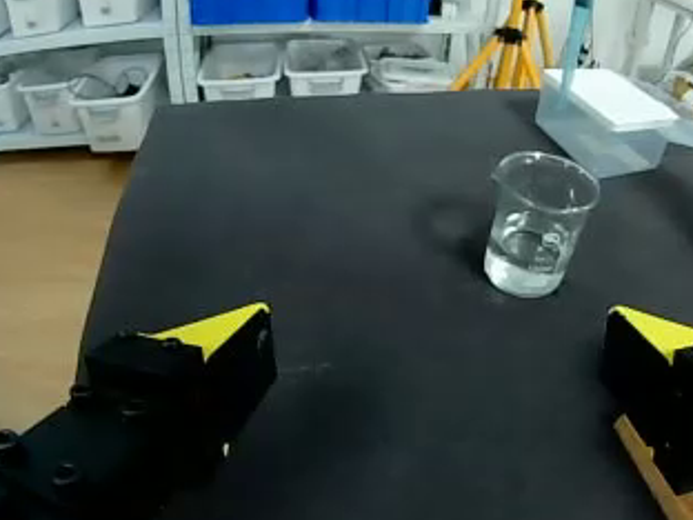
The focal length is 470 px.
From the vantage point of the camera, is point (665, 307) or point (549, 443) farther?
point (665, 307)

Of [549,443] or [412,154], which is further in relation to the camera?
[412,154]

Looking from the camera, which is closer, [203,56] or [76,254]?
[76,254]

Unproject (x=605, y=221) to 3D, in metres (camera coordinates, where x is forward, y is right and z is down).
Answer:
(0.360, 0.221, -0.026)

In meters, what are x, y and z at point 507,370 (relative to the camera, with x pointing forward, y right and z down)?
(0.265, 0.092, 0.069)

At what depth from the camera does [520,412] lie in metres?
0.244

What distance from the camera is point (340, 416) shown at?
247mm

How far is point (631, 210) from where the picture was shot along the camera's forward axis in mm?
371

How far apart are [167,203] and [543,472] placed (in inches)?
13.04

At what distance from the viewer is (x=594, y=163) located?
1.328 ft

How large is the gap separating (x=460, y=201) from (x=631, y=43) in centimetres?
257.7

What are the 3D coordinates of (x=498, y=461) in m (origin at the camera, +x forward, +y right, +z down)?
(0.224, 0.073, 0.110)

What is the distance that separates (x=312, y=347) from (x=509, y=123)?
0.352 m

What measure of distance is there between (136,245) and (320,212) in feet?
0.490

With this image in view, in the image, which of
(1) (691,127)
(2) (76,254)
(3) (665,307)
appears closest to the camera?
(3) (665,307)

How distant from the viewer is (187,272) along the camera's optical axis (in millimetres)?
319

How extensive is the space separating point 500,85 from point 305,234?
5.169 ft

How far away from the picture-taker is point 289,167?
416 mm

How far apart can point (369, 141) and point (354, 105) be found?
79mm

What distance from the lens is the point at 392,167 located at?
417 millimetres

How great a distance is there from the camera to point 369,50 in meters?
1.963

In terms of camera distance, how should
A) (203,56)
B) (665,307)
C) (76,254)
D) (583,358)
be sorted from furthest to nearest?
(203,56)
(76,254)
(665,307)
(583,358)

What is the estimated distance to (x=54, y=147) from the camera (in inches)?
70.80
